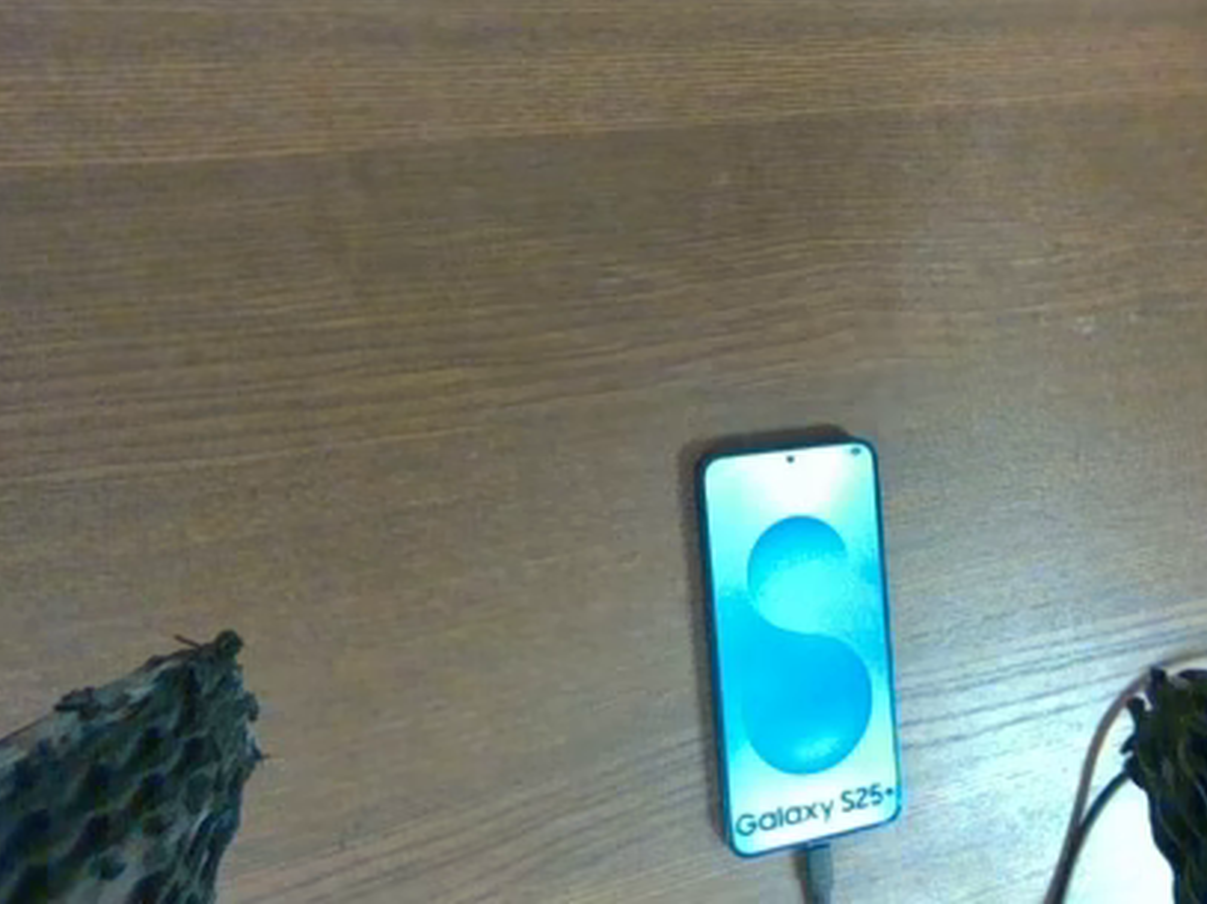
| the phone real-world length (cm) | 16 |
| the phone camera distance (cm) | 38 |
